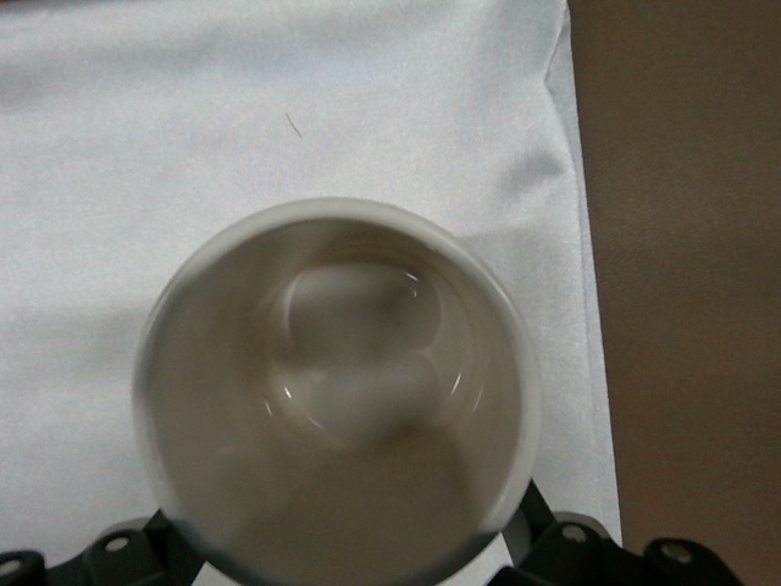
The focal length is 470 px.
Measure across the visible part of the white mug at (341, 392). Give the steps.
True span ≈ 10.6 cm
Endpoints: (134, 392), (539, 392)
Span in pixels = 539 - 134 = 405 px
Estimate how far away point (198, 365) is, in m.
0.133
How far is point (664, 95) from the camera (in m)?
0.181
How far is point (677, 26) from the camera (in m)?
0.180
